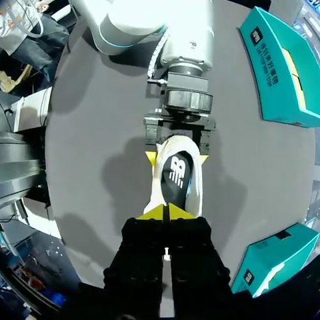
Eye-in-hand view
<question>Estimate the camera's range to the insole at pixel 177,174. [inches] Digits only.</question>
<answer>10.8</answer>
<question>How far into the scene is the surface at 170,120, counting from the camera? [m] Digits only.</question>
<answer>0.249</answer>
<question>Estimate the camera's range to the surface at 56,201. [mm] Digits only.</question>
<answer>318</answer>
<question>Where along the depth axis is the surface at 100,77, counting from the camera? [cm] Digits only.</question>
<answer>29.9</answer>
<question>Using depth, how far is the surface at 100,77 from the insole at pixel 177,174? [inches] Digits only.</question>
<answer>12.1</answer>
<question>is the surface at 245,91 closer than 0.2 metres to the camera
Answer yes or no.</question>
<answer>no</answer>
